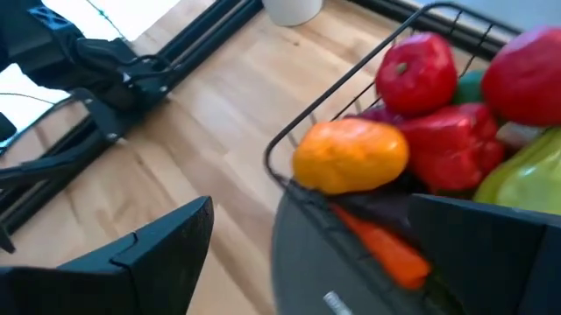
Point <361, 171> has a depth from the camera of 216 mm.
Point <515, 17> lies at roughly 364 mm from the camera.
From the viewpoint of this photo, point <323, 292> is 297 mm away.
Between point <199, 147> and point <548, 178>, the one lying at greater depth is point <199, 147>.
